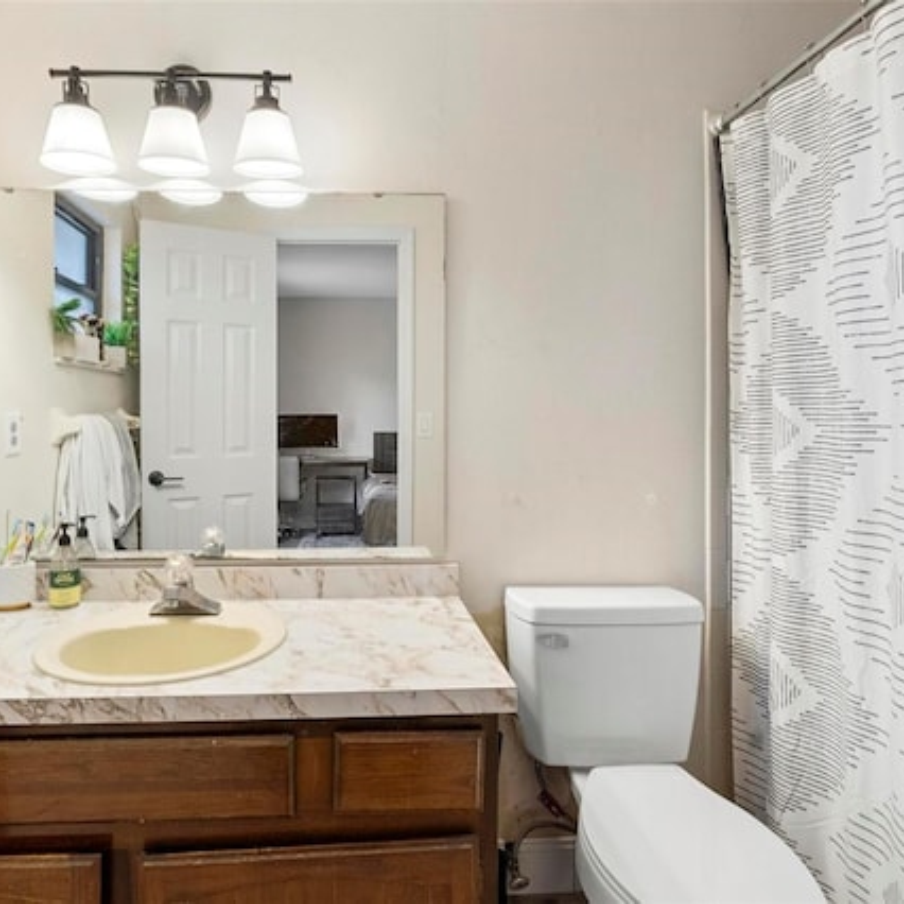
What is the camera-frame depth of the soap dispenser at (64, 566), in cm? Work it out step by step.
Edges: (64, 523), (64, 608)
Real size across the view ~ 19.2 cm
Size in the image = 608 - 523 = 85 px
Focal length ~ 680 px
Depth = focal length * real size / size in the image = 680 * 19.2 / 85 = 153.6 cm
